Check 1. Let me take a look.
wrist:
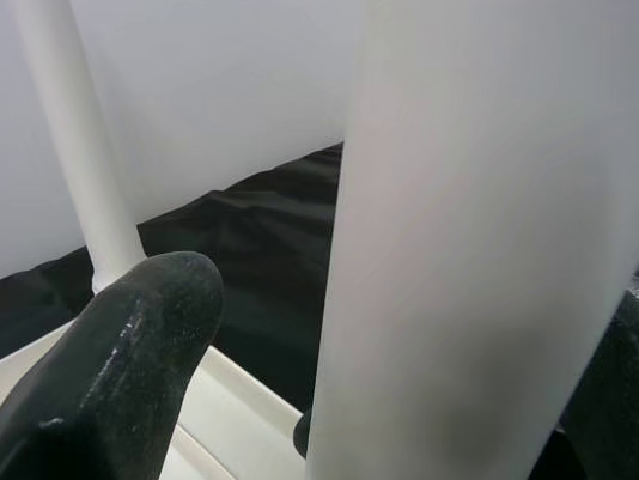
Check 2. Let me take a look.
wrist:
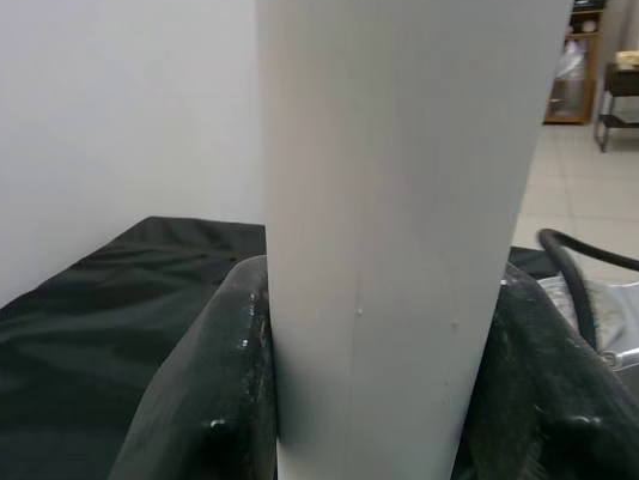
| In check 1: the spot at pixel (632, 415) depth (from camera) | 6.7 cm. |
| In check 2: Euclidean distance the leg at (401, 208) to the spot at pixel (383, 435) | 3.4 cm. |
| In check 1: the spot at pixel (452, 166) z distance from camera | 6.1 cm. |
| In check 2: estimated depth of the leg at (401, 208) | 5.6 cm. |
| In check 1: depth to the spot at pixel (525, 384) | 7.1 cm. |
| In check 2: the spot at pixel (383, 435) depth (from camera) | 6.9 cm. |
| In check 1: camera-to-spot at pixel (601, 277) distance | 6.7 cm. |
